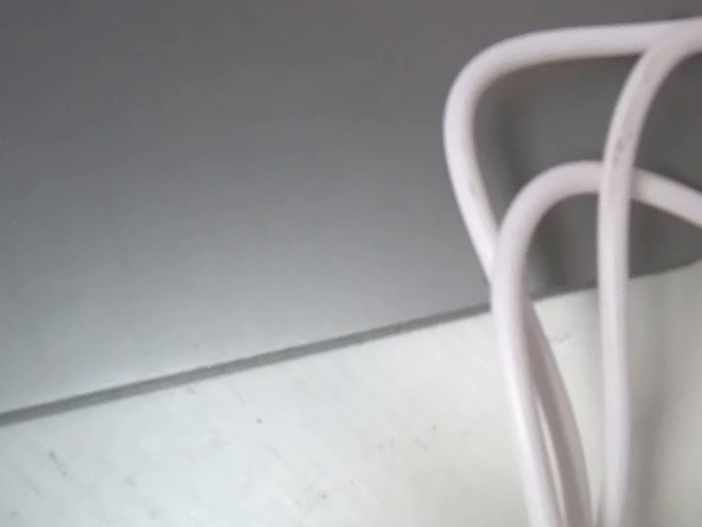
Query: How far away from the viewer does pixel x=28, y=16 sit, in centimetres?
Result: 12.6 cm.
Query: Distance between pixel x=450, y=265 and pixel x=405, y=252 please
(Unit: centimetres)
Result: 0.7 cm.
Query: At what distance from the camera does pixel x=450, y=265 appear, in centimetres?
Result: 10.2 cm.
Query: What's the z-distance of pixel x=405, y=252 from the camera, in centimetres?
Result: 10.4 cm.
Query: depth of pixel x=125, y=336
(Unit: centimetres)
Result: 11.1 cm.
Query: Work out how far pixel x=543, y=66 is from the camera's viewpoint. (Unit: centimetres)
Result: 10.6 cm.
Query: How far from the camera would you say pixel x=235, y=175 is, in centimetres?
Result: 11.3 cm.
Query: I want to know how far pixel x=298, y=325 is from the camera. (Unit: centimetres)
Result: 10.5 cm.
